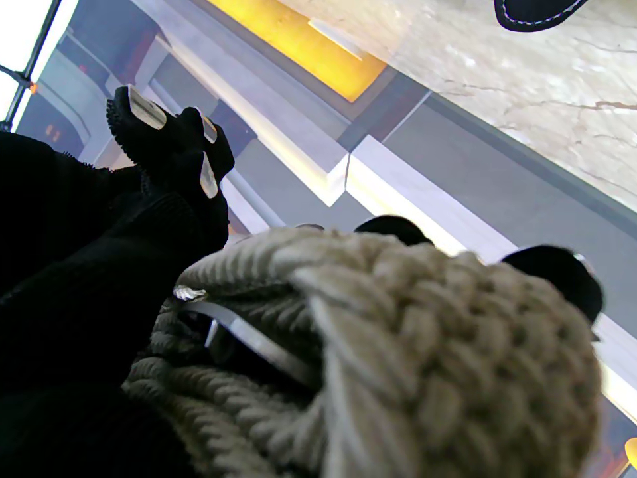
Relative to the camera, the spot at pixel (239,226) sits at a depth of 51 centimeters.
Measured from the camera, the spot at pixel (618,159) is 27 centimeters away.
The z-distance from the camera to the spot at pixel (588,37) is 18 centimeters.
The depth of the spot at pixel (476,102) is 37 centimeters.
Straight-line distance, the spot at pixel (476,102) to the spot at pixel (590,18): 21 centimeters.
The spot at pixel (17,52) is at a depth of 82 centimeters.
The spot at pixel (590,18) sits 17 centimeters from the camera.
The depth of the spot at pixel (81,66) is 81 centimeters.
